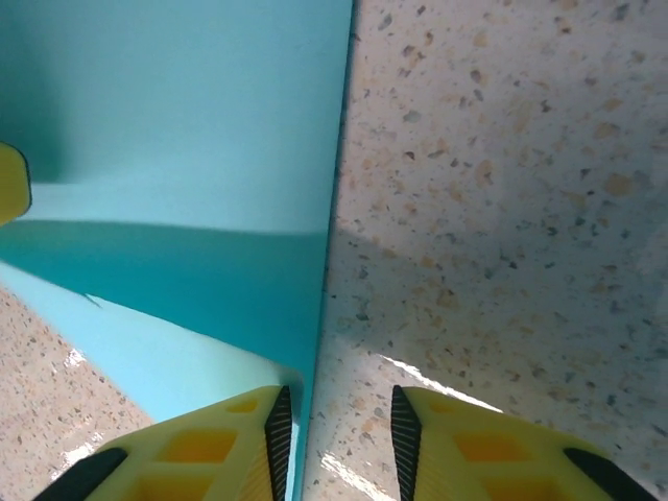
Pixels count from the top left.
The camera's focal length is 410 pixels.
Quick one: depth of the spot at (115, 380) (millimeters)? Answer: 163
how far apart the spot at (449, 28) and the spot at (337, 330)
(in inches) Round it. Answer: 3
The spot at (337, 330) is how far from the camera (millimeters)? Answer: 111
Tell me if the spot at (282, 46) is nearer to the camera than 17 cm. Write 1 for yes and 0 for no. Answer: 1
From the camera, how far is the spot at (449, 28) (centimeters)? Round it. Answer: 8
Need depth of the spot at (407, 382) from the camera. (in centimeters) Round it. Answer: 11
